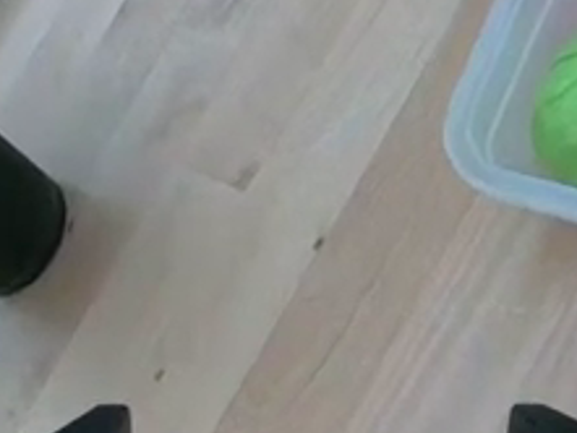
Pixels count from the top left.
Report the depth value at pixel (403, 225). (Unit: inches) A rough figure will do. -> Around 12 inches.
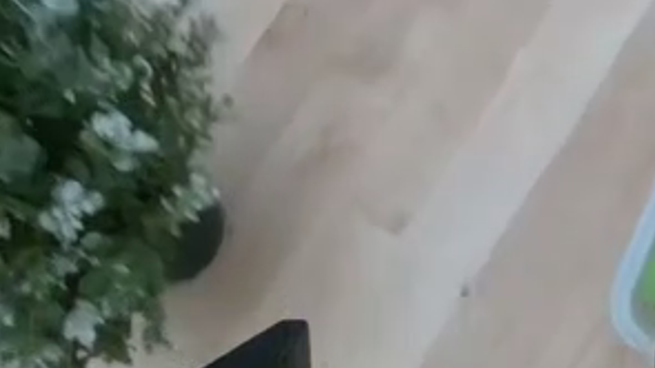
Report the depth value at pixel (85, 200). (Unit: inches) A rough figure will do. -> Around 10 inches.
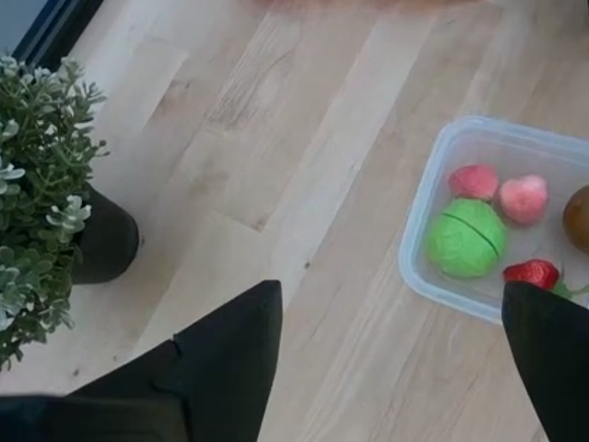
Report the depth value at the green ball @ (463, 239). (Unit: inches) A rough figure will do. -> Around 11 inches.
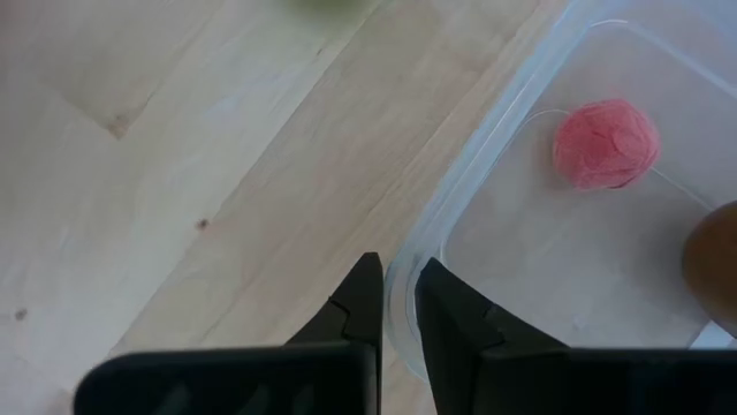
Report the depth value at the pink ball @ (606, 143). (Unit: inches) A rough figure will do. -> Around 5 inches.
